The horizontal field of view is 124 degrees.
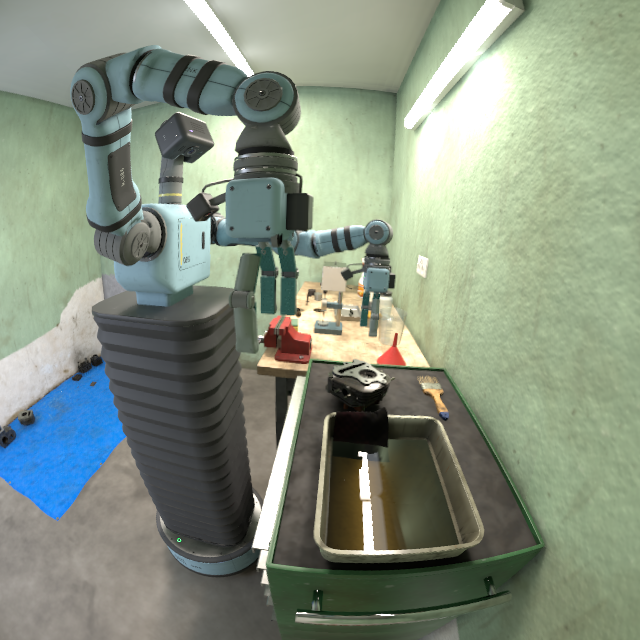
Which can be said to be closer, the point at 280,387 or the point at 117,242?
the point at 117,242

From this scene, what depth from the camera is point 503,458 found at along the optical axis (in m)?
0.505

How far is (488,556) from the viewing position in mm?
306

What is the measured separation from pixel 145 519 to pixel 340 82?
10.492 ft

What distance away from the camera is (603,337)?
28.8cm

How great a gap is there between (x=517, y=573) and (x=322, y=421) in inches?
22.03

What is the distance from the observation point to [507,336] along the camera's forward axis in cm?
57.3

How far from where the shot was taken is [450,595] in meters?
0.342

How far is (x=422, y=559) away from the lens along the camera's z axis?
31.7 centimetres

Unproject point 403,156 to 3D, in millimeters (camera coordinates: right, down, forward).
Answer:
(567, -1110, 1735)

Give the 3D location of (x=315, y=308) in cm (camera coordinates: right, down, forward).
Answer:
(-2.6, -6.6, 169.6)

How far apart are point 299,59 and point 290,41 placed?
9.85 inches

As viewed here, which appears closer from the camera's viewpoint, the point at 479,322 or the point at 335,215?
the point at 479,322

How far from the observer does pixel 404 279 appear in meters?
1.649

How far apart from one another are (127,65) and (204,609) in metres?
1.590

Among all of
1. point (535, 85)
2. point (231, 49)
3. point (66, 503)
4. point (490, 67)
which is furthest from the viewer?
point (231, 49)

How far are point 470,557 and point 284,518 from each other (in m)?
0.310

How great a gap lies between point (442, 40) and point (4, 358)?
343.1 cm

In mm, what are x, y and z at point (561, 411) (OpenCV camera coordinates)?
(406, 154, 361)

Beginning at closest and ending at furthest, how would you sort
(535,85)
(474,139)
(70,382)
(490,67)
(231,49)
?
(535,85)
(490,67)
(474,139)
(231,49)
(70,382)

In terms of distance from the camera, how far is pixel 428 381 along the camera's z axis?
832 millimetres

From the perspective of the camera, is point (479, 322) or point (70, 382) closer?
point (479, 322)

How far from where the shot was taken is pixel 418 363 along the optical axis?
110.9 cm
